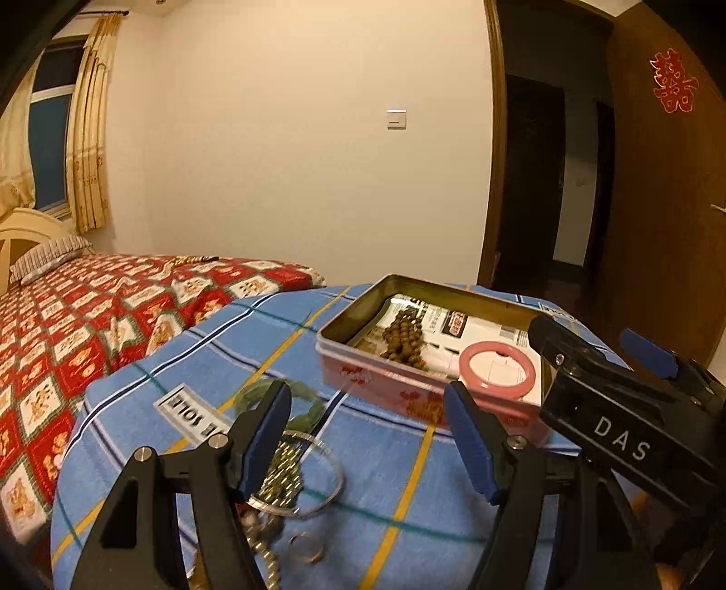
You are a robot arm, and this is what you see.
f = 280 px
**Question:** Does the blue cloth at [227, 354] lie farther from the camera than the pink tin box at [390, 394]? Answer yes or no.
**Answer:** Yes

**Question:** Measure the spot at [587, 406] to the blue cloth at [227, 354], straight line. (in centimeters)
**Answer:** 27.5 cm

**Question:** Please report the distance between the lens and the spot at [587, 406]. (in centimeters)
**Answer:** 6.7 cm

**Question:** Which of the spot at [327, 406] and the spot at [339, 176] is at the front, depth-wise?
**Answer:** The spot at [327, 406]

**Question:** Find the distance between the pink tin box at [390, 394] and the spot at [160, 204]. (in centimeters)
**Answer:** 224.7 cm

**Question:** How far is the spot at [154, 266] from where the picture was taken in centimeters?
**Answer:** 56.7 cm

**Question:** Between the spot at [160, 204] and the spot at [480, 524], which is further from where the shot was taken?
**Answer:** The spot at [160, 204]

